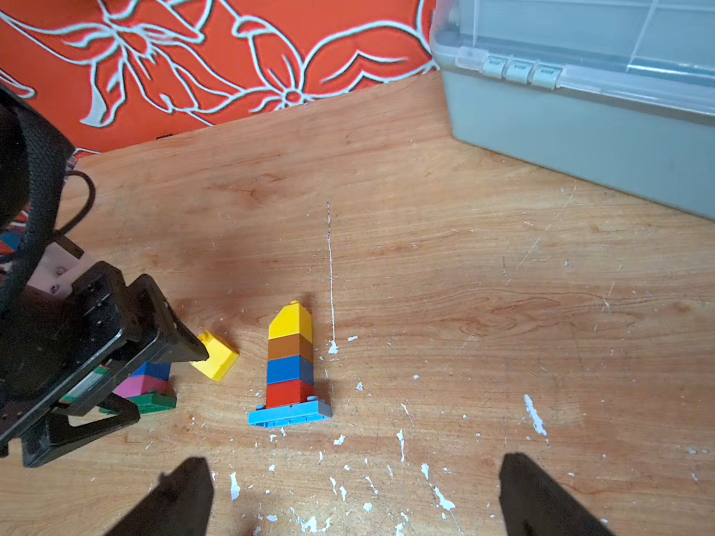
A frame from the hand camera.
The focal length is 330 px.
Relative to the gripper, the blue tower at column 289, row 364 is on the left.
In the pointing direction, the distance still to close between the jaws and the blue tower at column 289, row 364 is 17.0 centimetres.
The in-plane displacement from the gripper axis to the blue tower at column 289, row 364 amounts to 5.9 centimetres left and 10.2 centimetres down.
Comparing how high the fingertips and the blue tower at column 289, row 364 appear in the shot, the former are lower.
